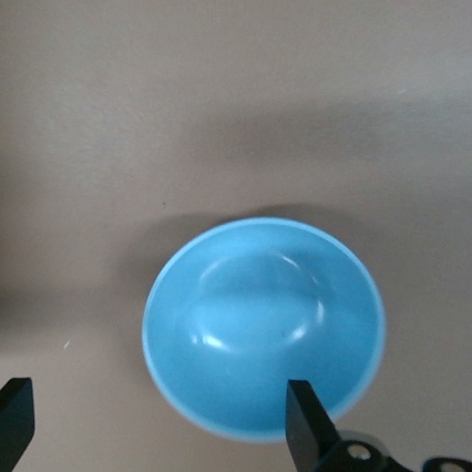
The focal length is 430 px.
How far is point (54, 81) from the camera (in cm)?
25.6
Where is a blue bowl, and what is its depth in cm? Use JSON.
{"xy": [263, 304], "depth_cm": 27.0}
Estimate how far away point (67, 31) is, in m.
0.249
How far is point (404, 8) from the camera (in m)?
0.240
